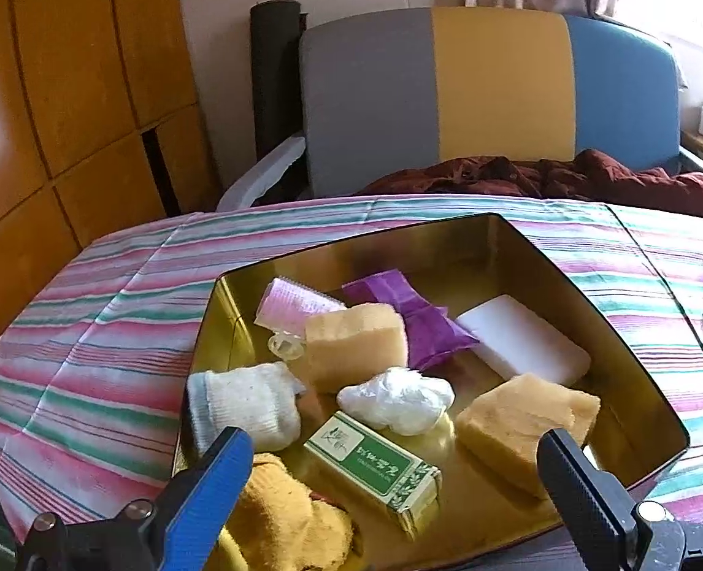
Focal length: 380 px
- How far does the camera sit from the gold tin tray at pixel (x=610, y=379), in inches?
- 7.9 in
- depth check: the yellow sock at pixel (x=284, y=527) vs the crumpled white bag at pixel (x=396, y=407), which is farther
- The crumpled white bag
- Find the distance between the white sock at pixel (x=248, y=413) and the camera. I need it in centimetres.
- 20.6 cm
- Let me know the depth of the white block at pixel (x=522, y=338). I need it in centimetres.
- 24.8 cm
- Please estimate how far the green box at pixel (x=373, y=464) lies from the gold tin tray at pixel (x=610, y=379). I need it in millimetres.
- 165 mm
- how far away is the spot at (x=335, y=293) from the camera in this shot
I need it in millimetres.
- 365 mm
